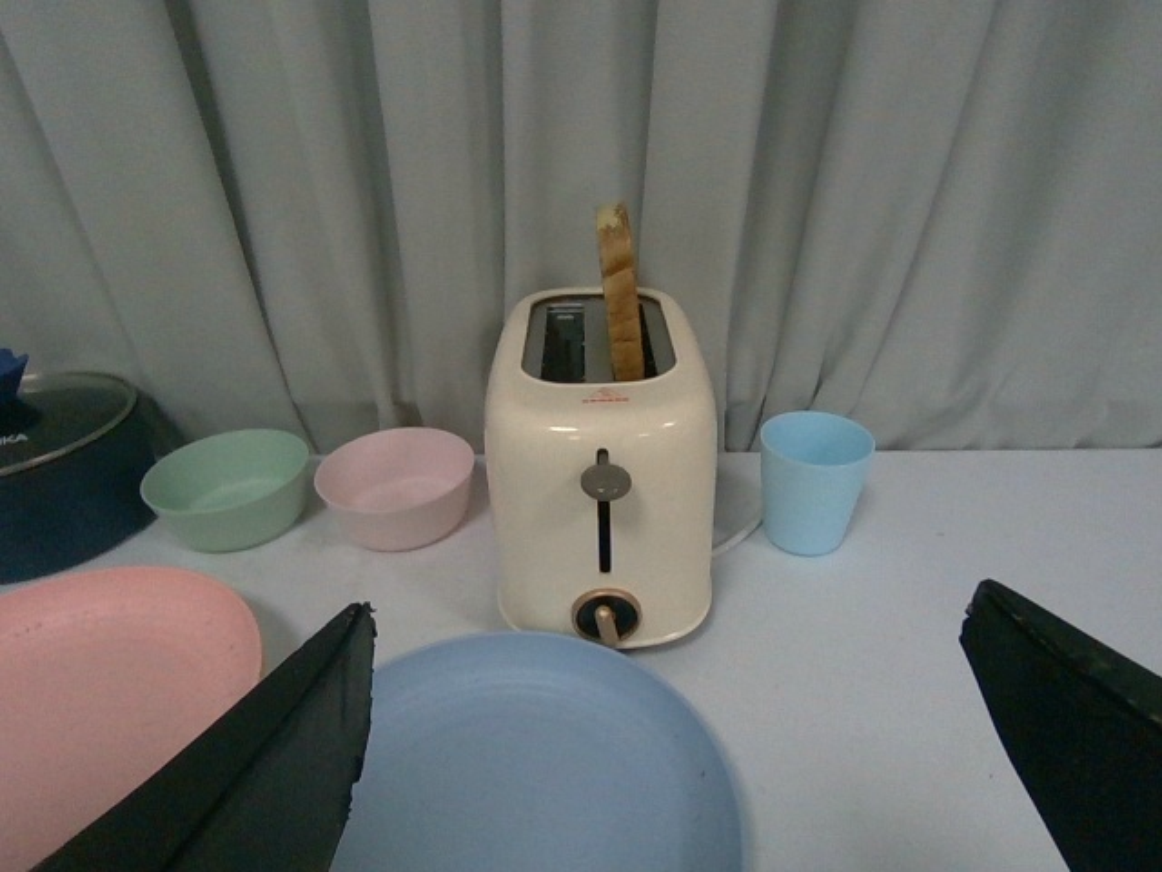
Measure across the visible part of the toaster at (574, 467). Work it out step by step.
Actual size ≈ 12.1 cm
Endpoints: (487, 467), (714, 467)
Size in the image = 714 − 487 = 227 px
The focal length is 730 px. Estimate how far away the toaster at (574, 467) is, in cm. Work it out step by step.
Distance = focal length × actual size ÷ size in the image = 730 × 12.1 ÷ 227 = 38.9 cm
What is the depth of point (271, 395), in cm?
59.1
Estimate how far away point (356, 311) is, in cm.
53.2
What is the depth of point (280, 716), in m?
0.074
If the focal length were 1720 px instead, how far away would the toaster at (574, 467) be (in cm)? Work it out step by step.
Distance = focal length × actual size ÷ size in the image = 1720 × 12.1 ÷ 227 = 91.7 cm
